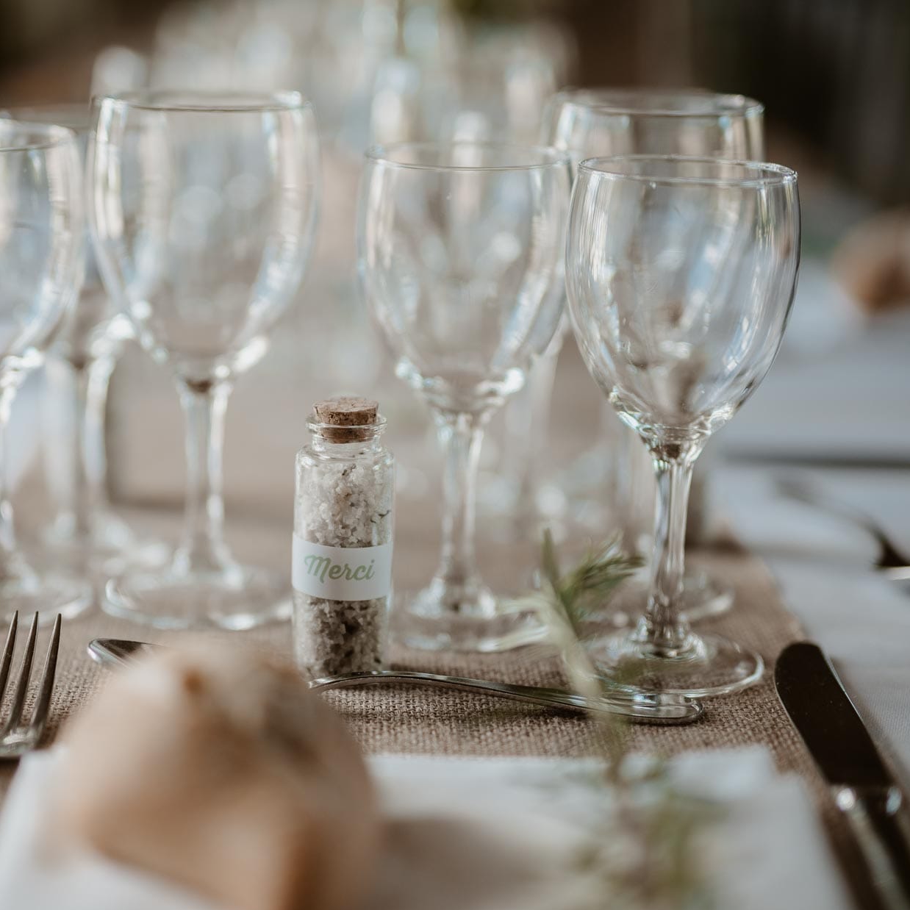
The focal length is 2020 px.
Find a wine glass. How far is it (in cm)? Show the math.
Pixel: (203, 298)
Edges: (199, 623), (203, 95)
Apparent size = sqrt((203 - 199)^2 + (623 - 95)^2) = 528 px
Real size ≈ 16.0 cm
Depth = focal length * real size / apparent size = 2020 * 16.0 / 528 = 61.2 cm
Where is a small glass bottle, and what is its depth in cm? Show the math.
Pixel: (344, 539)
Edges: (337, 672), (347, 398)
Apparent size = sqrt((347 - 337)^2 + (672 - 398)^2) = 274 px
Real size ≈ 7.4 cm
Depth = focal length * real size / apparent size = 2020 * 7.4 / 274 = 54.6 cm
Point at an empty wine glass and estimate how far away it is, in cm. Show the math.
Pixel: (678, 354)
Edges: (669, 688), (682, 160)
Apparent size = sqrt((682 - 669)^2 + (688 - 160)^2) = 528 px
Real size ≈ 14.0 cm
Depth = focal length * real size / apparent size = 2020 * 14.0 / 528 = 53.6 cm
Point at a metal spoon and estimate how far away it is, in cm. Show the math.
Pixel: (459, 682)
Edges: (90, 646), (699, 714)
Apparent size = sqrt((699 - 90)^2 + (714 - 646)^2) = 613 px
Real size ≈ 16.2 cm
Depth = focal length * real size / apparent size = 2020 * 16.2 / 613 = 53.4 cm
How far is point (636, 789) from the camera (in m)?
0.468
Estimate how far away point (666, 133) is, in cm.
63.3
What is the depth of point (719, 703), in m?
0.545
